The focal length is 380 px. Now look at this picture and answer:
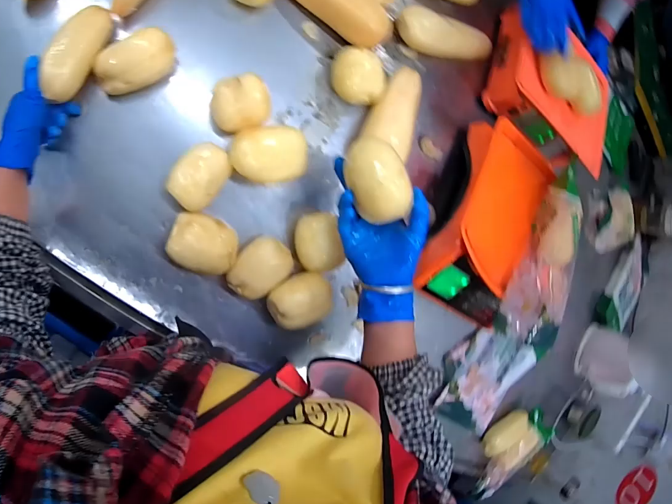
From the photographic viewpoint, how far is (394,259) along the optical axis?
429 millimetres

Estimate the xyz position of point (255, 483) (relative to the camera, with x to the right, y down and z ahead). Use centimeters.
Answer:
(-3.6, 13.3, 18.4)

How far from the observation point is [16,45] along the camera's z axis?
1.110 ft

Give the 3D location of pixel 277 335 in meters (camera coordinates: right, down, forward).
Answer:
(-0.084, 0.126, 0.556)

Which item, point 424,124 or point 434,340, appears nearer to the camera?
point 424,124

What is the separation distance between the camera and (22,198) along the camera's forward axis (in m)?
0.303

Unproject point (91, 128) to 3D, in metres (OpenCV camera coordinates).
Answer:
(-0.319, -0.165, 0.406)

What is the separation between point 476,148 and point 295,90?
31.0 centimetres

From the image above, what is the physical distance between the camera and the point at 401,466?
24.0cm

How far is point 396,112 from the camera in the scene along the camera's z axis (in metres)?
0.513

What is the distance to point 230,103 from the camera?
42.7 centimetres

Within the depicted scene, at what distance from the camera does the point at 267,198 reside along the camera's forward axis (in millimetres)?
519

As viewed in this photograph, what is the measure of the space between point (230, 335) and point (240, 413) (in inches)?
12.34

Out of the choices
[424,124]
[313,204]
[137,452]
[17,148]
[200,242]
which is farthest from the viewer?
[424,124]

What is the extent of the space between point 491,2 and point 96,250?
85.4cm

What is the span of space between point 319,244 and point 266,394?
0.877 ft

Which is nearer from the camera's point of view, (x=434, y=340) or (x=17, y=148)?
(x=17, y=148)

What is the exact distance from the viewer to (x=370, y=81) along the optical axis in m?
0.488

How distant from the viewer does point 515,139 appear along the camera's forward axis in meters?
0.521

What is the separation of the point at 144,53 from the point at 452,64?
1.634 feet

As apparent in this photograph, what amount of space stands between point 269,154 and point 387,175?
0.158 meters

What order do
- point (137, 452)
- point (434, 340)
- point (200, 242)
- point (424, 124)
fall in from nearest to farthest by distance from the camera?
point (137, 452) → point (200, 242) → point (424, 124) → point (434, 340)

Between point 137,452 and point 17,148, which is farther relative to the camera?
point 17,148
